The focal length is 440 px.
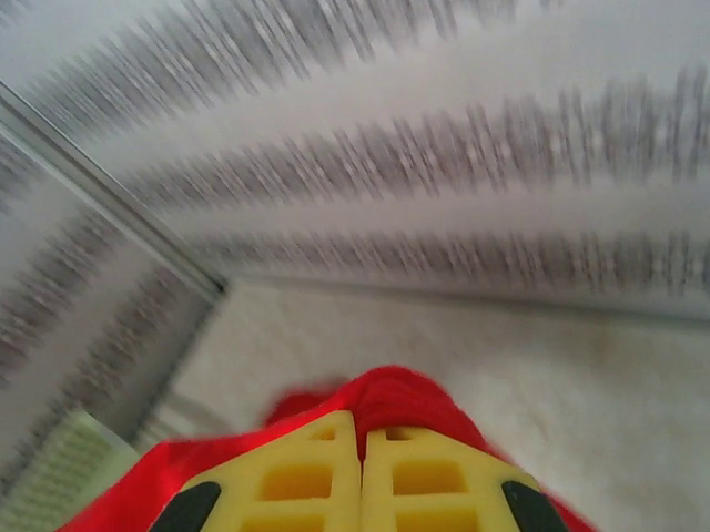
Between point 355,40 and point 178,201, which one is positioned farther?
point 178,201

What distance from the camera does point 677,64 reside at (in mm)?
230

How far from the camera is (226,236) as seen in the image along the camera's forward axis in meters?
0.629

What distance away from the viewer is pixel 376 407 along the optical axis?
87mm

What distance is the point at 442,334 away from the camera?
49.2 cm

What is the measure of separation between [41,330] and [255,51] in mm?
490

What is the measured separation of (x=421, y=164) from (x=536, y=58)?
0.412ft

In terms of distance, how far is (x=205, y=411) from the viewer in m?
0.594

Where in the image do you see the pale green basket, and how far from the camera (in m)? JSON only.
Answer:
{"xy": [56, 466], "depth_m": 0.569}

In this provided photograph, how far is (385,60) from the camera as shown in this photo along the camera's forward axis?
0.972 ft

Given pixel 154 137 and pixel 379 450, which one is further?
pixel 154 137

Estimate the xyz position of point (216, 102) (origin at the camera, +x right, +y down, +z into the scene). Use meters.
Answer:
(-0.127, -0.155, 0.398)

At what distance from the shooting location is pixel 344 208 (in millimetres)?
458

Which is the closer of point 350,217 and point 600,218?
point 600,218

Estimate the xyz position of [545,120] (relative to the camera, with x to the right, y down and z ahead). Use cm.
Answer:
(12.5, -9.9, 28.6)

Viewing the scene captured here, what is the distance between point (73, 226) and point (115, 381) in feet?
0.785

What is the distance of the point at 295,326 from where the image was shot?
61.1 centimetres

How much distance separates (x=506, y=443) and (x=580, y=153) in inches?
10.06
